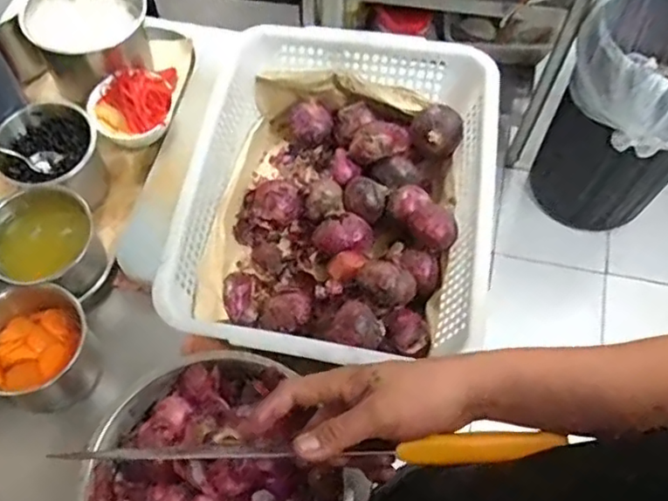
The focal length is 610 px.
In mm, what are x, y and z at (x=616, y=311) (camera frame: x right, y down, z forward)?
(805, 180, 1814)

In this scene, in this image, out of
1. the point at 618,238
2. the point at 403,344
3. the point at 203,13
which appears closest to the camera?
the point at 403,344

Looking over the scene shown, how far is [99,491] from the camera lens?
1.690 ft

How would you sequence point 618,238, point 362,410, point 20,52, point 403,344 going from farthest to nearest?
point 618,238, point 20,52, point 403,344, point 362,410

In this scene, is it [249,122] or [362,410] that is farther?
[249,122]

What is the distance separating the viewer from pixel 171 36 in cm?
90.6

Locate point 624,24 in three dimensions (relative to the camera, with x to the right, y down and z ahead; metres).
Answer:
(0.784, -0.609, 1.803)

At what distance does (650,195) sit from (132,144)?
163.8 centimetres

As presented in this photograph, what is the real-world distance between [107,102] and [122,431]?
44.8cm

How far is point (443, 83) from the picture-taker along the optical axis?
0.75 meters

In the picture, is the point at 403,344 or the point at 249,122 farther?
the point at 249,122

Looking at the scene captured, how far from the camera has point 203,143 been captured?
0.64m

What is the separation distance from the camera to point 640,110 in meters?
1.39

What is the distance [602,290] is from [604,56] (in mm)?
690

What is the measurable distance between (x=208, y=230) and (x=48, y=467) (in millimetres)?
355

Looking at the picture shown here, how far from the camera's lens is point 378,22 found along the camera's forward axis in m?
1.65

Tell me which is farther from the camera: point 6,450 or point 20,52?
point 20,52

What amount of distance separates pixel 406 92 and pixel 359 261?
233 millimetres

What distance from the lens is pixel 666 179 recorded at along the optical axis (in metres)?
1.88

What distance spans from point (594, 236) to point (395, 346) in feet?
4.68

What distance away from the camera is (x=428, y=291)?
651mm

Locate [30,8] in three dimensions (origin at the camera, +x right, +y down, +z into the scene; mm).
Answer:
(-393, -311, 790)

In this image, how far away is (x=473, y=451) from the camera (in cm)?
43.9
